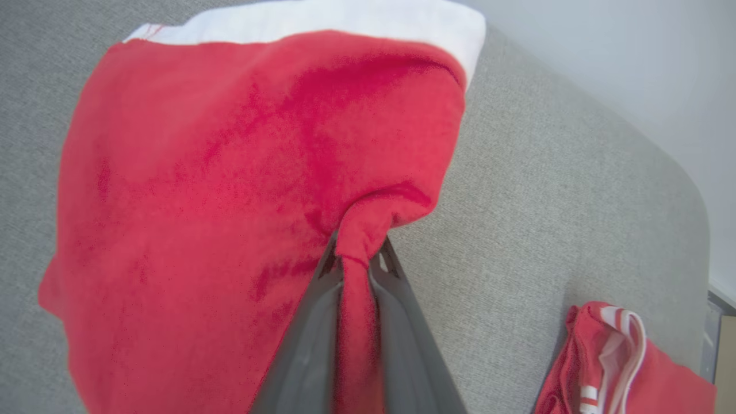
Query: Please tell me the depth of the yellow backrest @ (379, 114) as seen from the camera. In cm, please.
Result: I don't see a yellow backrest.
Query: Straight-line distance, point (475, 183) to the red garment @ (229, 172) (cm)?
Result: ~15.9 centimetres.
